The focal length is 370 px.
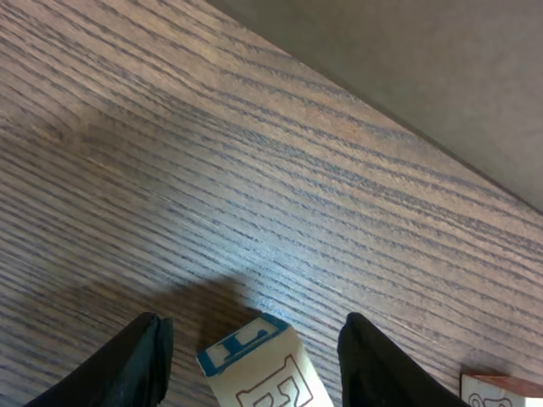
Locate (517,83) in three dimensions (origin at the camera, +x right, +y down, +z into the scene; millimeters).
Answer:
(86, -42, 135)

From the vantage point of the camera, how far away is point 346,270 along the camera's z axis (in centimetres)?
15.8

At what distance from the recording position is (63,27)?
0.14 m

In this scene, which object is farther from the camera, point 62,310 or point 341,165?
point 341,165

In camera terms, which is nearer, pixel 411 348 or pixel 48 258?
pixel 48 258

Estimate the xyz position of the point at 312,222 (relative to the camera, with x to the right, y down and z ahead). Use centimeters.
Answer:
(1.7, 0.8, 15.7)

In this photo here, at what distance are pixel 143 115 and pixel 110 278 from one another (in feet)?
0.21

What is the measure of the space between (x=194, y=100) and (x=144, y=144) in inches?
1.09

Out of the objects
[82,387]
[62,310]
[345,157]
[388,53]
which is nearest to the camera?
[82,387]

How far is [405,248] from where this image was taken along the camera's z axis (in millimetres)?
170

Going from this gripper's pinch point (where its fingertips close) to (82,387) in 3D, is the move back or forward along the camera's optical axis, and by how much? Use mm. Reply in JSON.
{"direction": "back", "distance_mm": 38}

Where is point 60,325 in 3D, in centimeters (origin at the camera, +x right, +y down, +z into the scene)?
(-7.2, 4.2, 11.9)

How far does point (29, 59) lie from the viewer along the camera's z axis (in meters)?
0.13

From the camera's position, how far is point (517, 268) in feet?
0.62

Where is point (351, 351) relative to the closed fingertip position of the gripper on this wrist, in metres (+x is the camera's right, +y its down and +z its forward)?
(0.026, 0.000, -0.010)

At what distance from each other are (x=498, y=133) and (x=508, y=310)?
0.09m

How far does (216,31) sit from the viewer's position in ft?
0.51

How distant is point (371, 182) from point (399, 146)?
2.5 centimetres

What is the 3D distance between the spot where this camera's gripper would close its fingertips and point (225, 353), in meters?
0.03

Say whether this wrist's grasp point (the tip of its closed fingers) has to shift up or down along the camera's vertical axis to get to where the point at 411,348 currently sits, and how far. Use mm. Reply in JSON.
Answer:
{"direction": "down", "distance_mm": 29}

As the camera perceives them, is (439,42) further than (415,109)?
No

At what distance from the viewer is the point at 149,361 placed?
0.263ft

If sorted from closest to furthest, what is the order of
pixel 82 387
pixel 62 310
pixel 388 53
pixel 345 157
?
pixel 82 387 → pixel 62 310 → pixel 388 53 → pixel 345 157

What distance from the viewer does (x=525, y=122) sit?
14.8 centimetres

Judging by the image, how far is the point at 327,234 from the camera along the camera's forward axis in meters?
0.16

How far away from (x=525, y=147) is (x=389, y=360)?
0.13 meters

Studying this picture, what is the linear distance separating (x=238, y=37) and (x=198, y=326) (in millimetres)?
121
